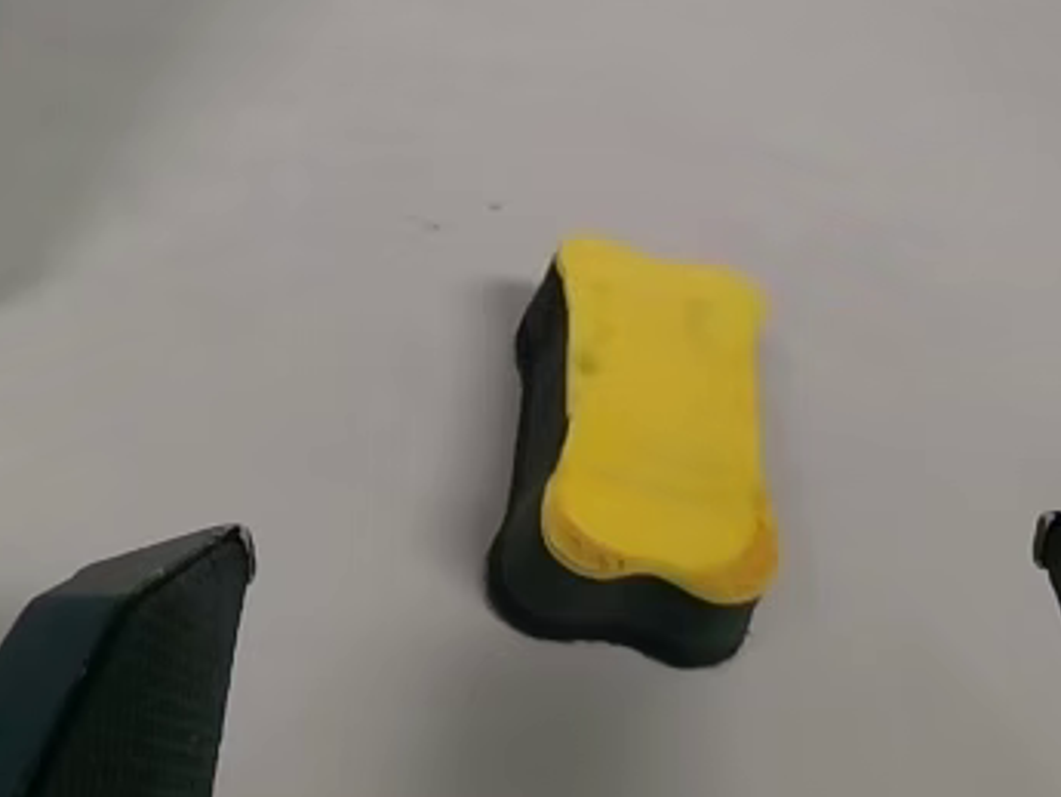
Does the eraser fit in 5 cm of space side to side? Format: JSON

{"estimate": true}

Can you tell how far the eraser is from the camera in centimeters? Format: JSON

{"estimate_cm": 14.6}

